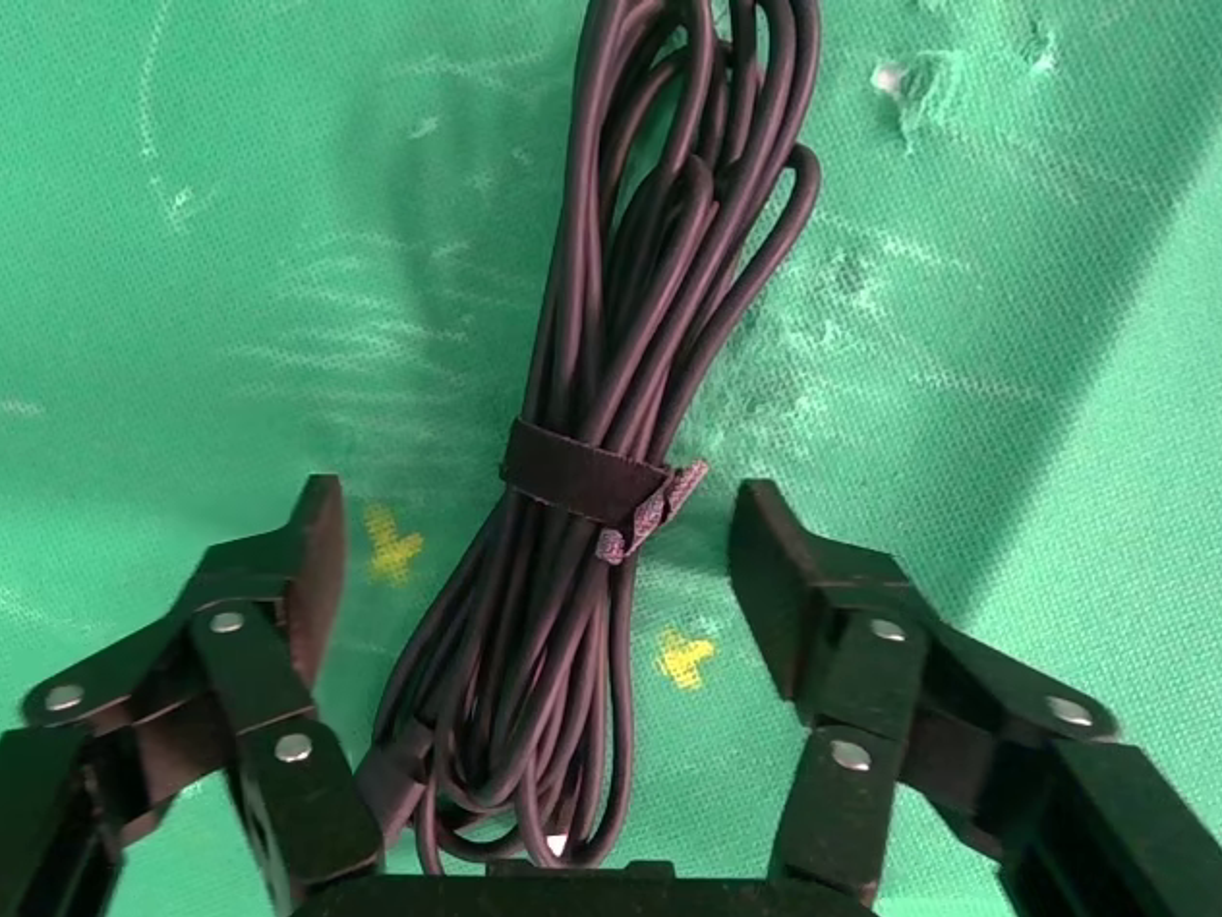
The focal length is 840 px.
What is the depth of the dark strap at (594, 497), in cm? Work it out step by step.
True span ~ 3.0 cm
Opposite edges: (503, 477), (671, 515)
Span in pixels = sqrt((671 - 503)**2 + (515 - 477)**2) = 172 px
Distance = focal length * true span / span in pixels = 840 * 3.0 / 172 = 14.7 cm
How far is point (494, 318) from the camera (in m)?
0.159
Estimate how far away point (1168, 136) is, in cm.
14.8
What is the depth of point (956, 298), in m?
0.155
